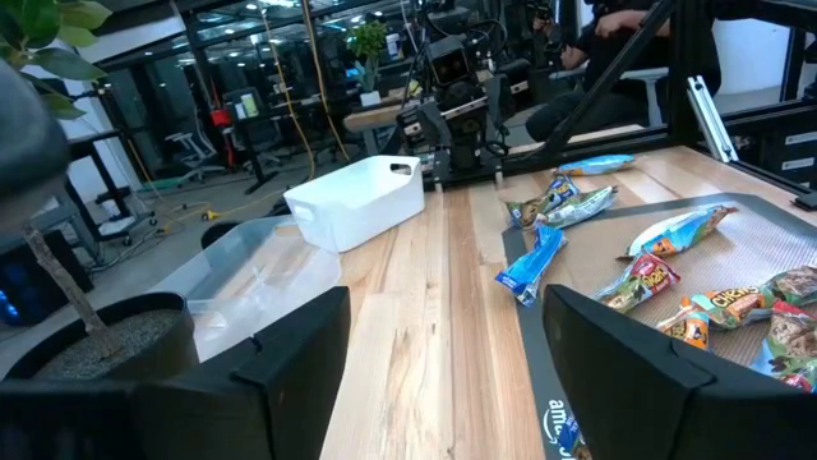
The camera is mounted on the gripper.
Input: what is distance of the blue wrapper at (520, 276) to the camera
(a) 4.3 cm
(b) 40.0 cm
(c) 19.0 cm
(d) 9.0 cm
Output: (b)
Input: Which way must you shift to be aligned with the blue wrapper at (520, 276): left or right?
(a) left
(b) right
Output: (b)
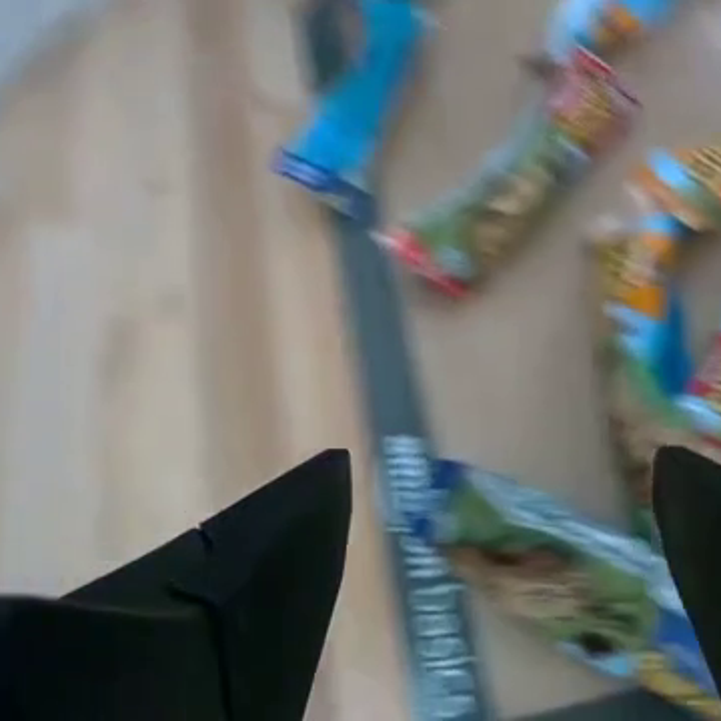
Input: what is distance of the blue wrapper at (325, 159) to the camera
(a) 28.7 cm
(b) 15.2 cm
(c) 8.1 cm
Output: (a)
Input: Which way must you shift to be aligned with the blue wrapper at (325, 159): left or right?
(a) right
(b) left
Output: (b)
